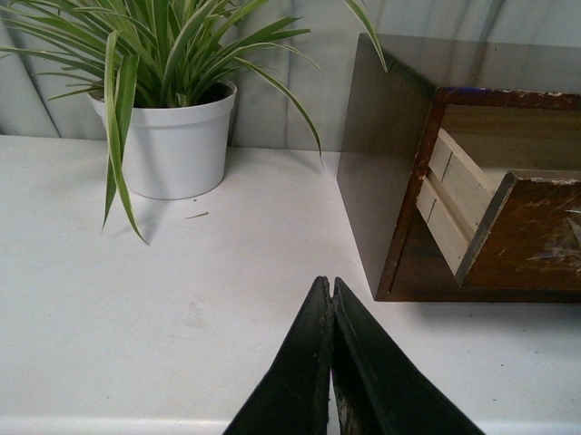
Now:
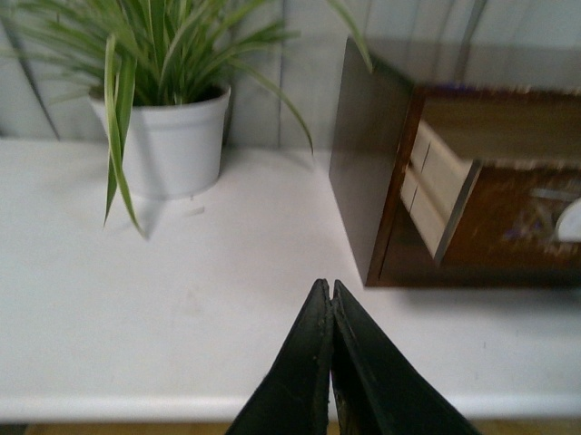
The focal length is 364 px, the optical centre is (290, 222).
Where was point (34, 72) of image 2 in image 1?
[34, 66]
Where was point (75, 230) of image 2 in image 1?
[73, 233]
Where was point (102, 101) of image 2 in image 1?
[102, 98]
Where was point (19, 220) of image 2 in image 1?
[16, 222]
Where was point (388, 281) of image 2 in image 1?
[399, 293]
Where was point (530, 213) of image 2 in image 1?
[565, 232]
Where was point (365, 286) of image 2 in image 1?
[375, 298]
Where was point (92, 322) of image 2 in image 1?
[87, 333]
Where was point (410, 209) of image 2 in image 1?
[428, 221]
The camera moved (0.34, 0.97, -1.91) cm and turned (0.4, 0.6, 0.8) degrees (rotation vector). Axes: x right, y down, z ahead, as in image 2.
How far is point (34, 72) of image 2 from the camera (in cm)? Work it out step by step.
Same point in image 1: (34, 66)
Lens distortion: small
Without the rotation = (34, 66) rotated by (-0.4, -0.6, -0.8) degrees = (27, 71)
Parallax in x = 27 − 34 = -7 px, too small to triangulate
Estimated depth ≈ 57.5 cm
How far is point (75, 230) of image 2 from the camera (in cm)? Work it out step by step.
Same point in image 1: (73, 233)
Lens distortion: small
Without the rotation = (73, 233) rotated by (-0.4, -0.6, -0.8) degrees = (68, 239)
Parallax in y = 239 − 230 = 9 px, too small to triangulate
Estimated depth ≈ 43.7 cm
